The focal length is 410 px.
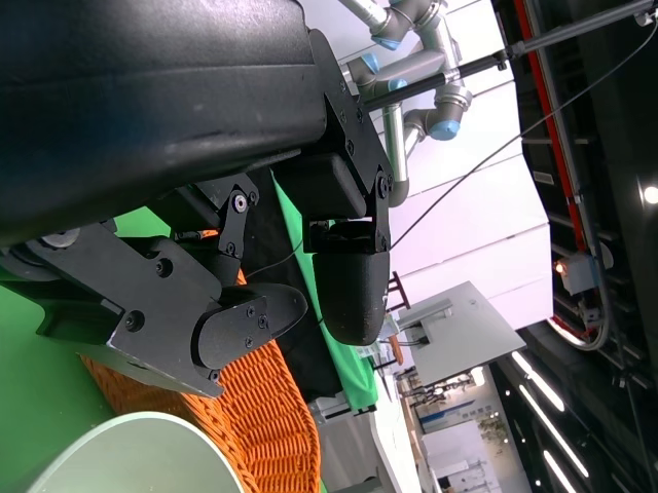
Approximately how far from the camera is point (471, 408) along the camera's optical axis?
15.722 feet

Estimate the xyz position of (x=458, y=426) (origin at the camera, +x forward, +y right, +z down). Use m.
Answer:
(4.776, 1.461, 2.143)

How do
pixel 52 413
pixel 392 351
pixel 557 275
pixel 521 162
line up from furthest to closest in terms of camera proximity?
pixel 557 275, pixel 521 162, pixel 392 351, pixel 52 413

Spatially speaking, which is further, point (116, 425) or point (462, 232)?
point (462, 232)

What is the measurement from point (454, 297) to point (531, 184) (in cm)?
76.7

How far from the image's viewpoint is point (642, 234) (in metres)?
3.154

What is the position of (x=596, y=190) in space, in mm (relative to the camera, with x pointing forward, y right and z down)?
(3678, 2410, -524)

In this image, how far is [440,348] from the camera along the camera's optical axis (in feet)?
4.622

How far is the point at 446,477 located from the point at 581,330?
2.371m

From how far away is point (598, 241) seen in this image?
3827 mm

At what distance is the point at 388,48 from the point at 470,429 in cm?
461.8

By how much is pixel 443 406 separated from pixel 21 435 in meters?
5.104

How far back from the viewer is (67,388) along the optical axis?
0.284 m

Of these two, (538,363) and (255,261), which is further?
(538,363)

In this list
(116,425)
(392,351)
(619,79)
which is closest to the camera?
(116,425)

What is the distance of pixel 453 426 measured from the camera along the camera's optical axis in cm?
477.3

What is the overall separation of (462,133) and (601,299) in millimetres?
3082

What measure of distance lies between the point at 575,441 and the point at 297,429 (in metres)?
5.726

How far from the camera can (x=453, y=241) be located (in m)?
2.063

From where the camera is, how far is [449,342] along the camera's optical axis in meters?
1.411

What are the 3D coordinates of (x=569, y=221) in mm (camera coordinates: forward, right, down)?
(4186, 2445, -272)

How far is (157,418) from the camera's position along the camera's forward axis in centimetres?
22.5

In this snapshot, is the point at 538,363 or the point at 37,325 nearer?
the point at 37,325
